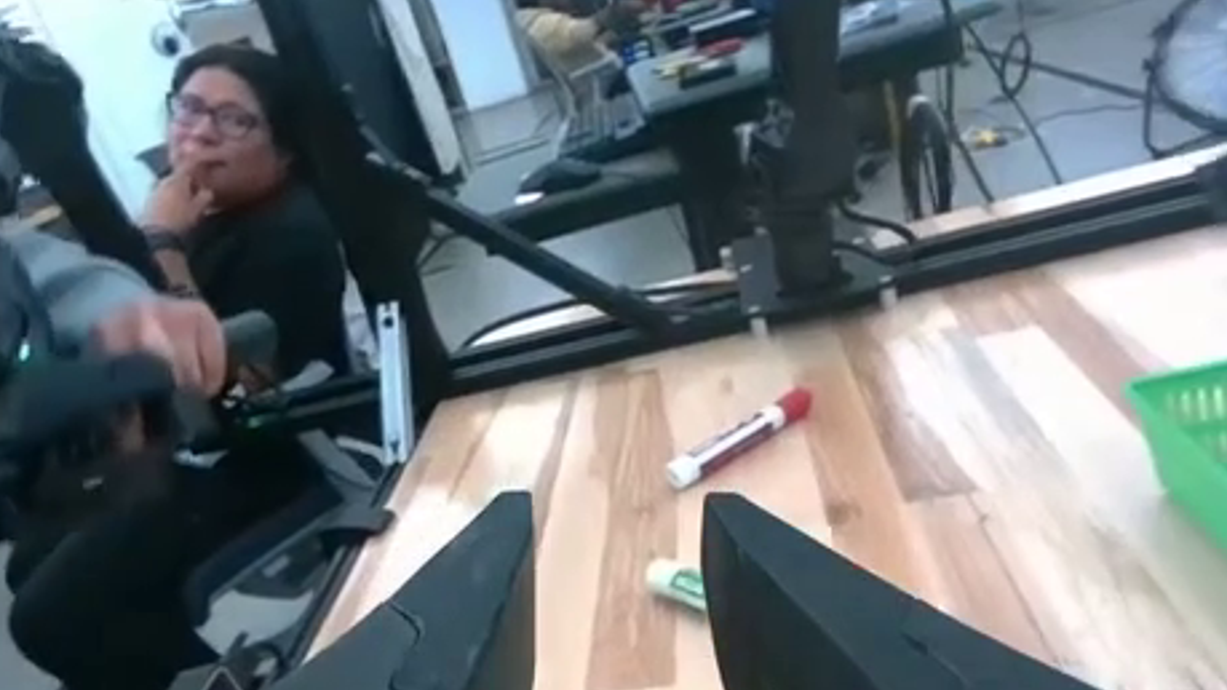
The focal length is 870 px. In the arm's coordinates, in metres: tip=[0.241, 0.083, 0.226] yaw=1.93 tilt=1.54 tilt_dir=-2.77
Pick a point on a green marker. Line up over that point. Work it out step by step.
Green marker: pixel (672, 579)
Spot straight below the gripper: below the picture
Gap right in the picture ≈ 0.004 m
Gap up in the picture ≈ 0.295 m
Picture right, in the arm's axes = (cos(yaw), sin(yaw)) = (cos(1.93), sin(1.93)) = (-0.352, 0.936)
Picture up, in the arm's axes = (-sin(yaw), cos(yaw)) = (-0.936, -0.352)
Move = gap right * picture right + gap up * picture up = 0.004 * (-0.352, 0.936) + 0.295 * (-0.936, -0.352) = (-0.278, -0.100) m
Target = tip + move = (0.241, 0.083) + (-0.278, -0.100) = (-0.037, -0.017) m
Distance to move = sqrt((-0.278)^2 + (-0.100)^2) = 0.295 m
Already lined up (within 0.02 m)? 0.295 >= 0.02, so no
